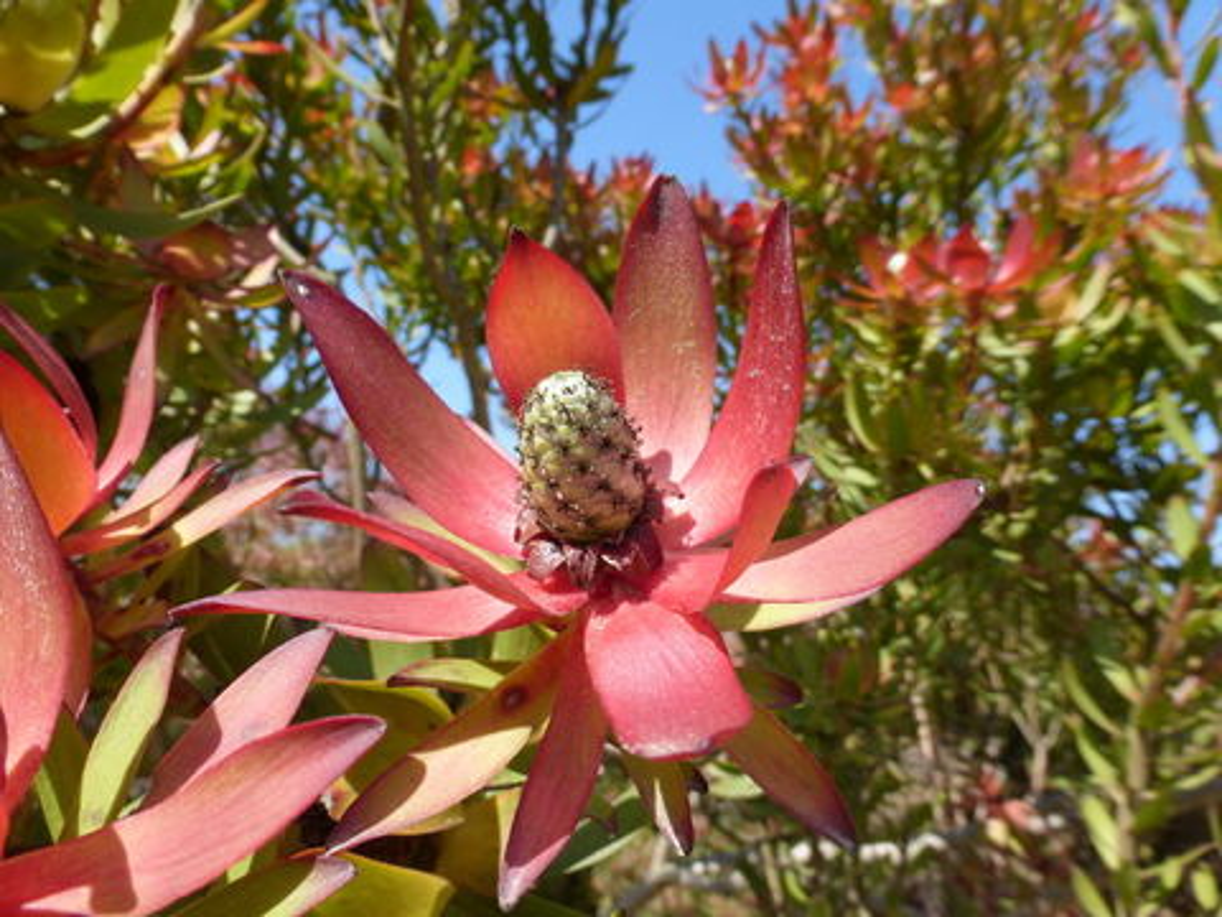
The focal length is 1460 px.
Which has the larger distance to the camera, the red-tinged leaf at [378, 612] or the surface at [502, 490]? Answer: The surface at [502, 490]
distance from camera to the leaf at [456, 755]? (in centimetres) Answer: 17.5 centimetres
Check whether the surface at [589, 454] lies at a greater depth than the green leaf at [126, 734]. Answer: Yep
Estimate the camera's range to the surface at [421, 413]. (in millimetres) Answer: 202 millimetres
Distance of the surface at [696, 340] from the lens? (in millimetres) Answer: 213 millimetres
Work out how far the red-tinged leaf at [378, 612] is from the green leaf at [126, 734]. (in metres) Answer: 0.032 metres
